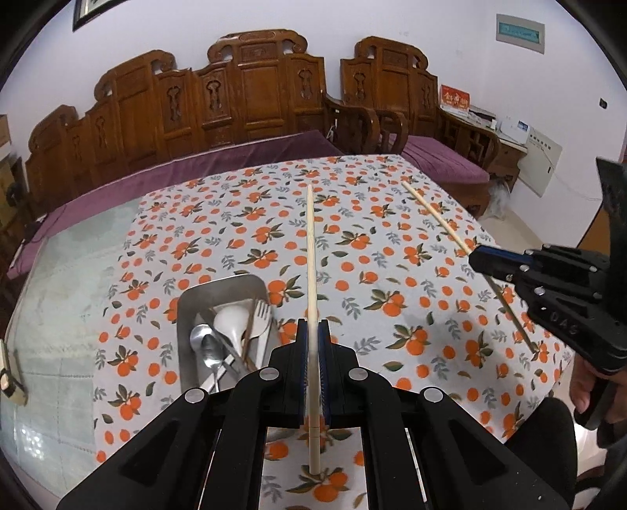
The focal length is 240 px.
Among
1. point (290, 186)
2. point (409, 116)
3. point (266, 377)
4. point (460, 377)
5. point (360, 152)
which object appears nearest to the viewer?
point (266, 377)

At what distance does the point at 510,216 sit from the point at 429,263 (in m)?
1.681

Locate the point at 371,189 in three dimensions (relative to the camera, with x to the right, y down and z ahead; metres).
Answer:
(0.146, -0.192, 0.566)

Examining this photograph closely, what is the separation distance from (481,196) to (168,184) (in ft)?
5.080

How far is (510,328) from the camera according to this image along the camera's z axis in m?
0.305

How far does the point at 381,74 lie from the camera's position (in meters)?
1.053

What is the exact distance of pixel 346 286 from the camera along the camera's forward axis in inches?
14.46

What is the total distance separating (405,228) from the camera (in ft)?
1.530

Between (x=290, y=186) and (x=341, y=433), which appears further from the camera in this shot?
(x=290, y=186)

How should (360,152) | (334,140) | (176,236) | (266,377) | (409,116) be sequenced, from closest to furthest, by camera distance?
(266,377) → (176,236) → (360,152) → (334,140) → (409,116)

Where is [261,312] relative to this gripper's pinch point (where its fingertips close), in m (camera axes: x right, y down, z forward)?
(-0.067, 0.025, 0.175)

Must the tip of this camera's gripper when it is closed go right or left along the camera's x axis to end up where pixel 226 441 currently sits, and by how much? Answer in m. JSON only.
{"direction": "left", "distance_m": 0.022}

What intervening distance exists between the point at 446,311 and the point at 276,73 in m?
1.306

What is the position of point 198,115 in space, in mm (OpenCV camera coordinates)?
(-591, -785, 964)

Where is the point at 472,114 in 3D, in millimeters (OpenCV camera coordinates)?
(1175, -1118, 1215)

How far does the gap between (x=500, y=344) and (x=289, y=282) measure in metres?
0.365

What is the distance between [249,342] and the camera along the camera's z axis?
0.972 feet

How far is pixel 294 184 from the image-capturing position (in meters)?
0.573

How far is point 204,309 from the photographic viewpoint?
1.064 ft

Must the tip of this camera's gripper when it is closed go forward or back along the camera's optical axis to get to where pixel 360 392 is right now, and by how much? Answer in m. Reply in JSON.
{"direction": "back", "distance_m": 0.059}

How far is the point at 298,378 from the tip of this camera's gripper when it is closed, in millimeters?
51

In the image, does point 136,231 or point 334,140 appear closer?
point 136,231

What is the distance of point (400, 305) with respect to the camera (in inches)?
13.51

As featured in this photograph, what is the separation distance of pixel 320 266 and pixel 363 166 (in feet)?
1.397

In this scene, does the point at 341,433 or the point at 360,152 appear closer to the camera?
the point at 341,433

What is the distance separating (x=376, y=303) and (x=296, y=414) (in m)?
0.299

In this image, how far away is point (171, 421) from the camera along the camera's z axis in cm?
5.0
